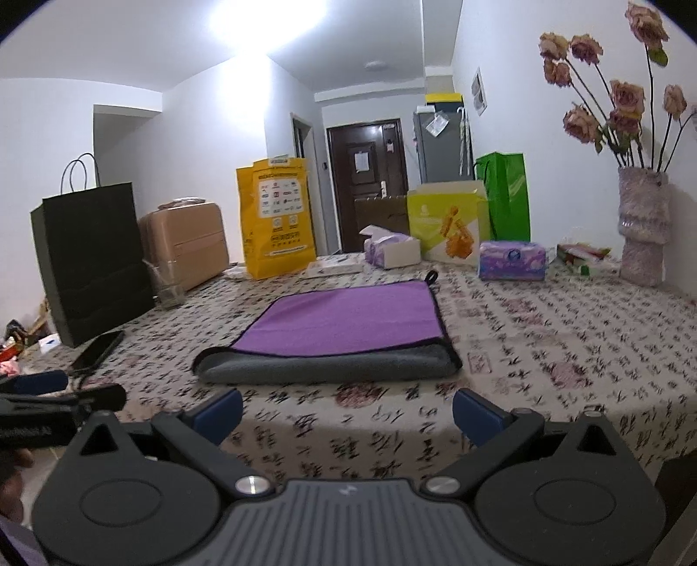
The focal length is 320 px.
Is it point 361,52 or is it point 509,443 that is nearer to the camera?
point 509,443

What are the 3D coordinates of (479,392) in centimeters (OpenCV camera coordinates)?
(11.7, 7.2, 27.3)

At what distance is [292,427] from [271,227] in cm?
61.8

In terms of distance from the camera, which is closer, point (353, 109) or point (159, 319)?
point (159, 319)

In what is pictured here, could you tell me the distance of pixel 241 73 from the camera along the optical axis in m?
2.534

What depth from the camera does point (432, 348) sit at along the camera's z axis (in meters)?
0.320

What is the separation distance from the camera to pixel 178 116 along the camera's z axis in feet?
9.042

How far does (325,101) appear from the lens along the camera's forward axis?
4204mm

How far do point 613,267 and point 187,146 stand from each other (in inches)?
147.33

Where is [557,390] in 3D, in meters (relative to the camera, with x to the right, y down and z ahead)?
(0.192, 0.071, 0.251)

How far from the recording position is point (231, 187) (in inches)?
116.87

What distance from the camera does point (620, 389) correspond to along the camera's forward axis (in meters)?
0.223

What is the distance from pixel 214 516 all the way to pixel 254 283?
79.1 cm

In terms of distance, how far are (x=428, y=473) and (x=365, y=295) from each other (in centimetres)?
37.2

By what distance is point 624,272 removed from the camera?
49.7 centimetres

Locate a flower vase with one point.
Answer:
[642,227]

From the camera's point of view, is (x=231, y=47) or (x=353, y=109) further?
(x=353, y=109)

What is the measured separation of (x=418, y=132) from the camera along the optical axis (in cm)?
293.4
